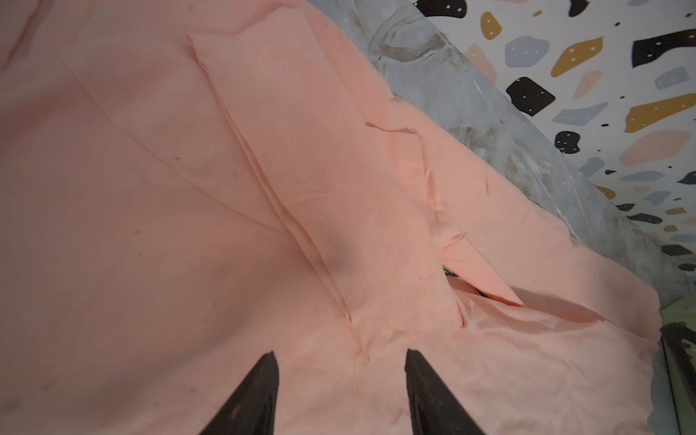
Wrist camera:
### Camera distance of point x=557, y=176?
Approx. 11.8 inches.

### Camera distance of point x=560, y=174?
Approx. 12.0 inches.

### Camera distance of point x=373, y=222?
Approx. 5.5 inches.

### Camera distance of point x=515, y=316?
Approx. 8.1 inches.

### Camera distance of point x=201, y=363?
Approx. 4.5 inches.

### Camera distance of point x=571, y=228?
Approx. 11.8 inches.

